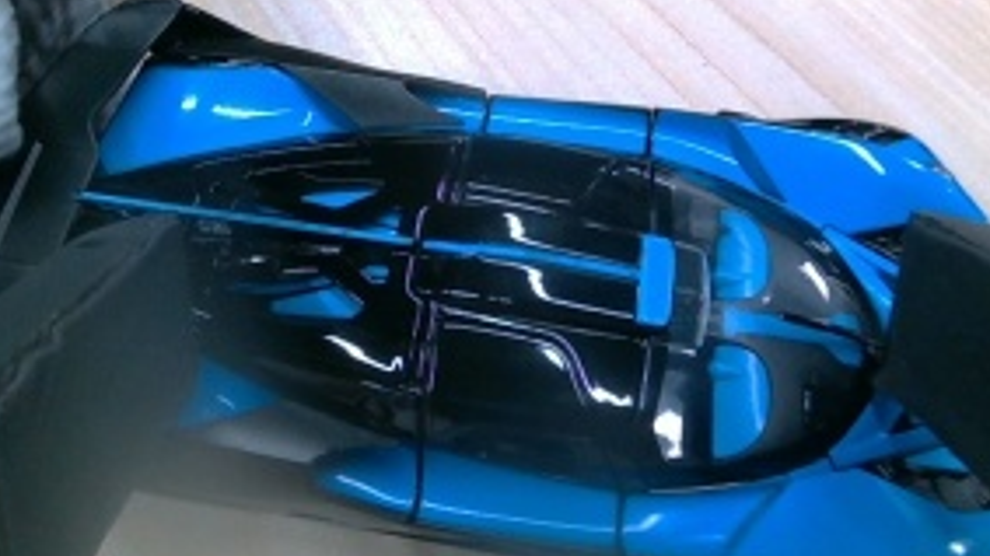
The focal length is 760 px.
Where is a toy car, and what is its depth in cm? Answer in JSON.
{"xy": [540, 298], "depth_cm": 9.1}
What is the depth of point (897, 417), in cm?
9.5
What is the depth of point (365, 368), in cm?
9.2
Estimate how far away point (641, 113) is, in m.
0.115
